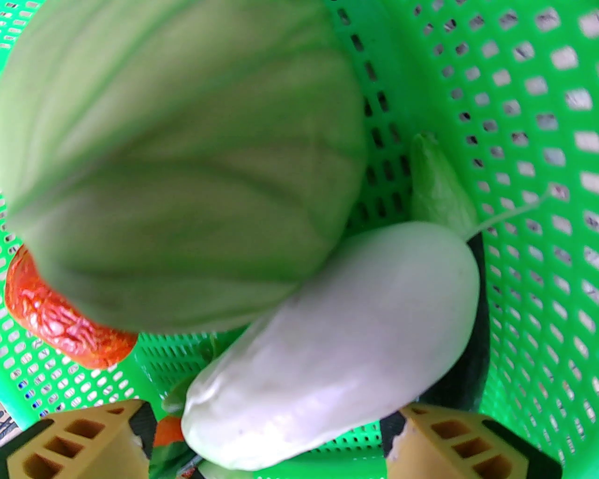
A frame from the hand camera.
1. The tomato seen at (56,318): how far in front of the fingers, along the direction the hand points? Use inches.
0.6 inches along the approach axis.
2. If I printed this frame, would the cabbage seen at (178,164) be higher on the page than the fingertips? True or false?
True.
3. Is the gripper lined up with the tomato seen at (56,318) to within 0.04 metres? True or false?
false
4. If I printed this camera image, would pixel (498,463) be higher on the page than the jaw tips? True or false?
False.
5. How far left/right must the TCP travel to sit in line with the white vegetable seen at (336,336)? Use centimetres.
That's 1.4 centimetres right.
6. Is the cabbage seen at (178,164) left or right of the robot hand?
Left, as far as I can tell.
